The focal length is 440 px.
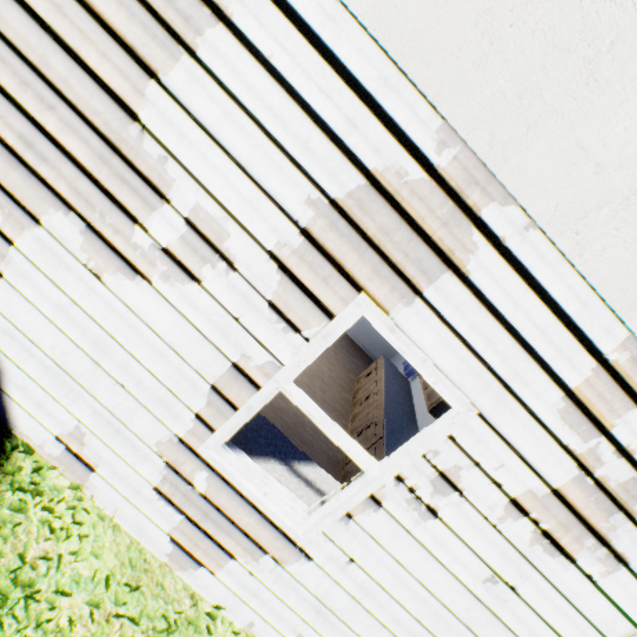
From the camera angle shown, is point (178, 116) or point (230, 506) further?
point (230, 506)

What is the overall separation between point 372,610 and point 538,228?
2.87 meters

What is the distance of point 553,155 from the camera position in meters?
2.37

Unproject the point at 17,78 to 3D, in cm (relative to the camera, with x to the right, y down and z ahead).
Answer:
(-173, -136, 266)

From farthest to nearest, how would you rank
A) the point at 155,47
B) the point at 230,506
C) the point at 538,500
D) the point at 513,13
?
the point at 230,506
the point at 538,500
the point at 155,47
the point at 513,13

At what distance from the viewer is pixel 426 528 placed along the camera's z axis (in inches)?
116

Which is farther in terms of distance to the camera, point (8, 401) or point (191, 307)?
point (8, 401)

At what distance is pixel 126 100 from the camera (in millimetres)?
2601

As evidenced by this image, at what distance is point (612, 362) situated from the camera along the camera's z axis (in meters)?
2.55

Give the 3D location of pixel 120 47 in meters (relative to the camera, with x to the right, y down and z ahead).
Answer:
(-1.08, -1.46, 2.55)

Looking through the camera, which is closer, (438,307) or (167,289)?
(438,307)

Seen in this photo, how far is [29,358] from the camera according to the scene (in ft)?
10.0

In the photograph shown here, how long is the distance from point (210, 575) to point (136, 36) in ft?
11.8

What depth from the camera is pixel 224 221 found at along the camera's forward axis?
8.77 ft

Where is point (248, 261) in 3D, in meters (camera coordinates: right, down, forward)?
(-0.43, -0.33, 2.71)

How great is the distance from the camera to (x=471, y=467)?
9.19 feet

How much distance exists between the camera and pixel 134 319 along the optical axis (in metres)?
2.89

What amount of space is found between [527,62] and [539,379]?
66.3 inches

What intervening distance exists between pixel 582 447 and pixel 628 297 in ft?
3.07

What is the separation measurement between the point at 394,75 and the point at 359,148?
38 centimetres

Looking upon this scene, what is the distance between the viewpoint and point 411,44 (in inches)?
92.8

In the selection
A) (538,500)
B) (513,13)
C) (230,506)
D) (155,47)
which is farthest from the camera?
(230,506)

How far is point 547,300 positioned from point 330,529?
6.83ft
